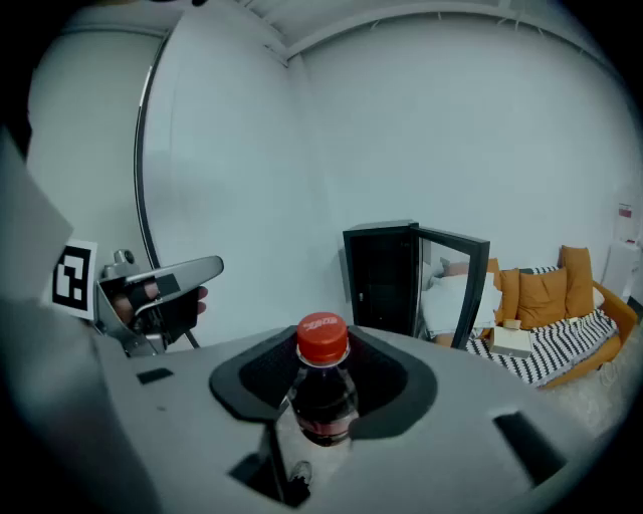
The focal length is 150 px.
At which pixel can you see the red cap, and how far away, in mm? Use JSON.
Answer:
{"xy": [322, 338], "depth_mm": 84}

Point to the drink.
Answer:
(322, 401)

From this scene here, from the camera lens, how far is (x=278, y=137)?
849mm

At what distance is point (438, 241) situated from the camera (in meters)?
0.439

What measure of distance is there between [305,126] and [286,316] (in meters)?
1.448

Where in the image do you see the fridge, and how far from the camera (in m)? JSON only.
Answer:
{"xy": [382, 274], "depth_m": 1.051}

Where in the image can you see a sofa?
(548,292)

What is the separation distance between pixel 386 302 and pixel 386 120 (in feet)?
4.363

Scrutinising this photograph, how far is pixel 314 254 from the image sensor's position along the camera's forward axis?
1149 mm

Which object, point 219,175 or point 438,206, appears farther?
point 438,206

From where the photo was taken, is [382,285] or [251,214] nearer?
[251,214]

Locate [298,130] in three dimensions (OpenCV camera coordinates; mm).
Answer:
(-196, -1038, 1049)

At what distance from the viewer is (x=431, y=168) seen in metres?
0.778

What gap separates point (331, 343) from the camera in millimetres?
83

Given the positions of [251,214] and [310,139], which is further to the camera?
[310,139]

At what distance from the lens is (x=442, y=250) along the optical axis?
46.1 centimetres

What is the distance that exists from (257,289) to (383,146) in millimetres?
1185

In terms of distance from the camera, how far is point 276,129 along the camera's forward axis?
827 mm

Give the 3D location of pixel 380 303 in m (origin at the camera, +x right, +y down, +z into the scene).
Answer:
(0.453, 0.388, 1.114)

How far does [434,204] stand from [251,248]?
3.679 ft

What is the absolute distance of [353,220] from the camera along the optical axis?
3.615 ft
